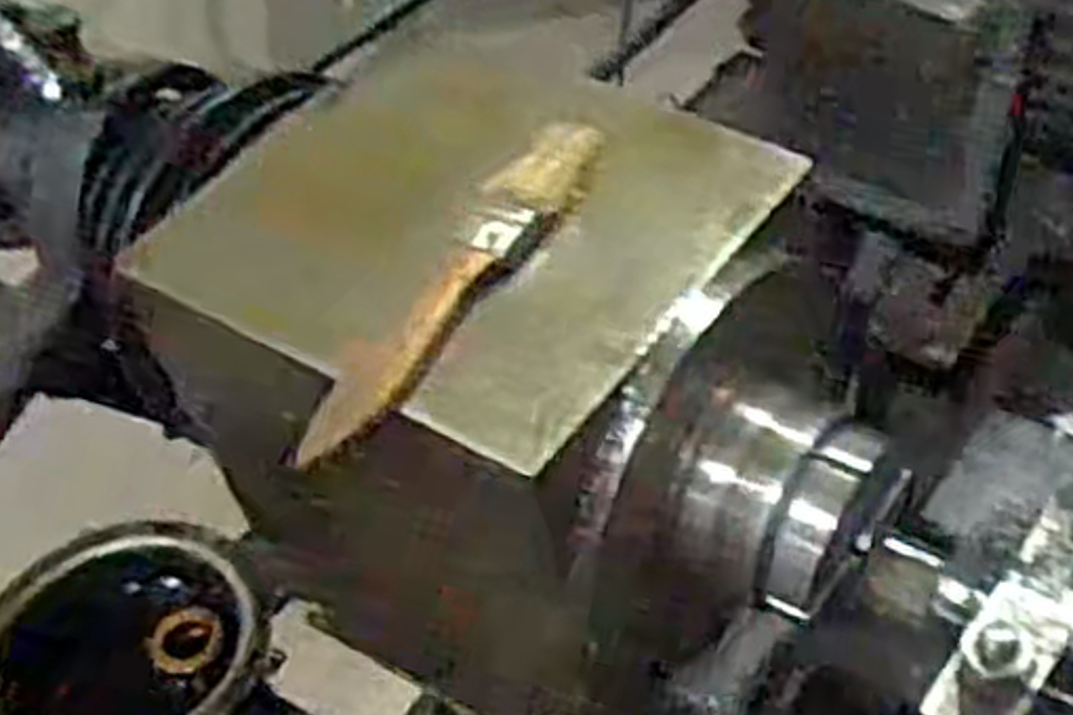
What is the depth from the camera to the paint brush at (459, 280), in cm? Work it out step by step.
Opposite edges: (590, 127), (293, 466)
Actual span across the line of sight ≈ 13.7 cm
Apparent span = √((590 − 293)² + (466 − 127)²) = 451 px
Focal length ≈ 1440 px
Distance from the camera = focal length × actual span ÷ apparent span = 1440 × 13.7 ÷ 451 = 43.7 cm
